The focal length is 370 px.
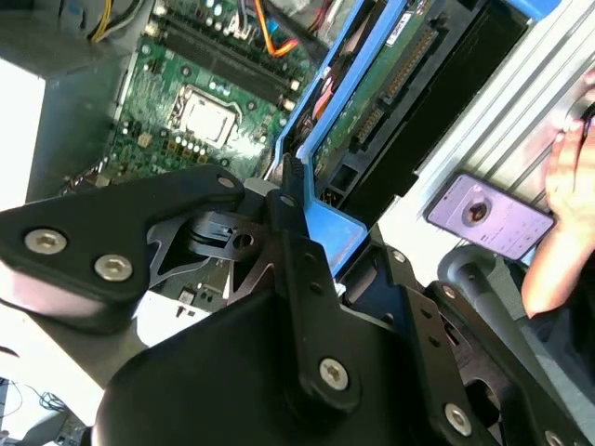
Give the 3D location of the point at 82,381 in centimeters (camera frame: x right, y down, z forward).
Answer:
(-3.5, 2.7, 6.0)

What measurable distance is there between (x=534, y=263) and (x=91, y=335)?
0.623m

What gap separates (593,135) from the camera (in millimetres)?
387

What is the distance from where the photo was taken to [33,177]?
29.6 cm

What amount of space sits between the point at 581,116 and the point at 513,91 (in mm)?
78

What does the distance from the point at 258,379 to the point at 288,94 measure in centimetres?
35.5

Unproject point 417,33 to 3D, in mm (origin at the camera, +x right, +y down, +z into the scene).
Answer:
(39, -60, 116)

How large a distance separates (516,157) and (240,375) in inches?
18.95

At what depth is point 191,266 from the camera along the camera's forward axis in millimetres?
105

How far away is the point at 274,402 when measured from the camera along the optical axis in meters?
0.061

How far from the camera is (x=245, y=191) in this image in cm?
11.7

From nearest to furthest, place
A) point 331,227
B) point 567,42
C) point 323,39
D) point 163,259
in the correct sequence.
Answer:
1. point 163,259
2. point 331,227
3. point 323,39
4. point 567,42

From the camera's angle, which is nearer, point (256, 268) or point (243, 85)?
point (256, 268)

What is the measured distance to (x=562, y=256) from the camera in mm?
489

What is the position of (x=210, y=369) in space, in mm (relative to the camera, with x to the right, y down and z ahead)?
(-14, 25, 61)

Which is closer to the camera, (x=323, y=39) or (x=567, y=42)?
(x=323, y=39)

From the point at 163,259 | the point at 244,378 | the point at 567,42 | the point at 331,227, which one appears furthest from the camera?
the point at 567,42

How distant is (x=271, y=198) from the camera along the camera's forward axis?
0.114 m

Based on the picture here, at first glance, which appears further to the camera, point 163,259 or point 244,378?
point 163,259

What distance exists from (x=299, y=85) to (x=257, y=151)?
8.8 cm

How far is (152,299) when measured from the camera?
1.101 ft

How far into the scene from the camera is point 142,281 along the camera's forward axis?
6.7cm
